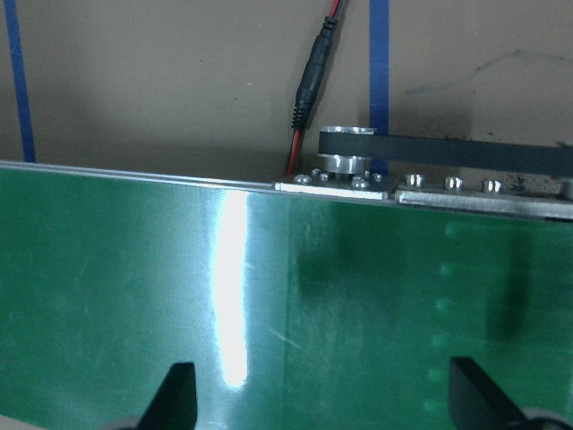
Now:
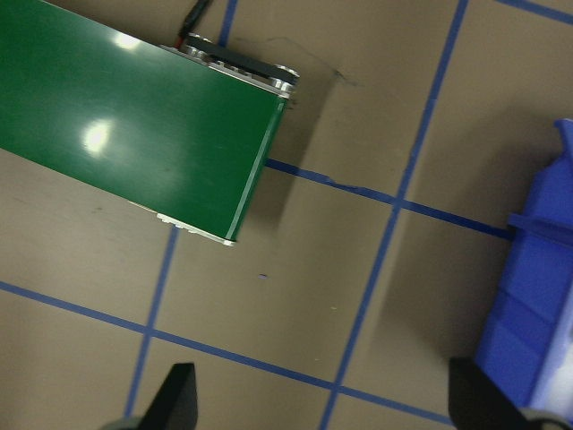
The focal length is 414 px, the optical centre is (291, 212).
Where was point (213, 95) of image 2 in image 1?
[428, 263]
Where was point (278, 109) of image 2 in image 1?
out of view
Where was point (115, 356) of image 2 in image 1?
out of view
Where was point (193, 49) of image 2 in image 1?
[338, 160]
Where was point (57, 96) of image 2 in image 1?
[121, 331]
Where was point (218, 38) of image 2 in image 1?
[369, 107]
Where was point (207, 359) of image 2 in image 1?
out of view
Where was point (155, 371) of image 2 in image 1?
out of view
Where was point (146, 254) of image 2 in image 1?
out of view
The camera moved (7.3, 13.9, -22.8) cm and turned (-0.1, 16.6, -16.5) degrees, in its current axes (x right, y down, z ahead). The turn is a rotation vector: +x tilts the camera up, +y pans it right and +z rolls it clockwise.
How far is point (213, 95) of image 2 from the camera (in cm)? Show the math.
Same point in image 1: (428, 263)
Lens distortion: small
Without the rotation = (428, 263) rotated by (0.1, -16.6, 16.5) degrees = (286, 278)
Parallax in y = 278 - 95 = 183 px
Pixels from centre = 278 - 212 = 66 px
Depth = (focal length × move down - pixels from centre × move ahead) / parallax = (414 × 13.9 - 66 × (-22.8)) / 183 = (5754.6 - (-1504.8)) / 183 = 7259.4 / 183 = 39.7 cm
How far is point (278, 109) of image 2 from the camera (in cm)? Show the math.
Same point in image 1: out of view, so can't triangulate
Estimated depth ≈ 39.7 cm
